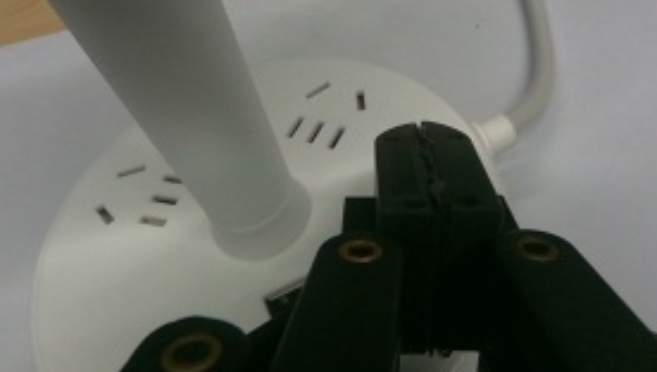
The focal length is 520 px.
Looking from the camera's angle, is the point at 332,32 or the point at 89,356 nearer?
the point at 89,356

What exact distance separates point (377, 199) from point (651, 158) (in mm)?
112

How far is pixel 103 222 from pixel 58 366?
0.035 metres

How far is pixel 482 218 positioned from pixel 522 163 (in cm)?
9.0

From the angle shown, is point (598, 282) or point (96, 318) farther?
point (96, 318)

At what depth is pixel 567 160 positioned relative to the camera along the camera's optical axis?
15.4 centimetres

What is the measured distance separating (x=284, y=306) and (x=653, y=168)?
0.380 ft

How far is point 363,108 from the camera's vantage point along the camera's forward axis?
0.478ft

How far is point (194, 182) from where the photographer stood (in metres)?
0.105

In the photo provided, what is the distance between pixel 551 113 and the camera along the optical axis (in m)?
0.166

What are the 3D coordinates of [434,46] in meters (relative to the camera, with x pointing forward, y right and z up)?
(0.194, 0.041, 0.054)

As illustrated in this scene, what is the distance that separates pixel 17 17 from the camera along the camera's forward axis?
0.289 metres

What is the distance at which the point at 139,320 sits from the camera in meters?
0.119

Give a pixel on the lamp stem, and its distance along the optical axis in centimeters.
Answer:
[151, 44], 7.7 centimeters

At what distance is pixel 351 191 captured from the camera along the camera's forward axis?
0.416 ft

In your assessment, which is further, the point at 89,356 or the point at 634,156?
the point at 634,156

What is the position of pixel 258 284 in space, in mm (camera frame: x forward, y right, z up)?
(118, -15, -22)

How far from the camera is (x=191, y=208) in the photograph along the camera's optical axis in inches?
5.26
